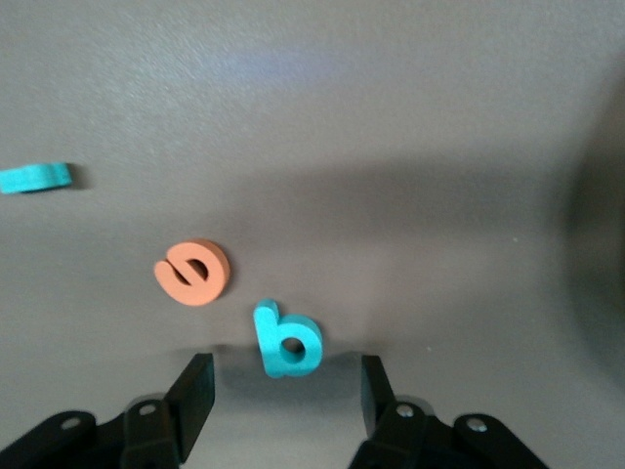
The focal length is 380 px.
Depth reading at the spot at pixel (131, 445)? Tell me briefly.
About 9.7cm from the camera.
Depth reading at the spot at pixel (177, 314)? Tell me briefly.
About 15.6cm from the camera.
Depth reading at the spot at pixel (288, 197)? Tell me briefly.
About 14.2cm from the camera.
Depth reading at the spot at pixel (555, 134)? Tell me briefly.
About 13.2cm from the camera.
Depth reading at the spot at pixel (415, 296)? Tell me briefly.
About 14.9cm from the camera.
Depth reading at the spot at pixel (210, 267)? Tell me briefly.
About 14.3cm from the camera.
Can you tell how far the spot at pixel (162, 112) is from the camera? Tell me briefly.
The spot at pixel (162, 112) sits about 13.6cm away.
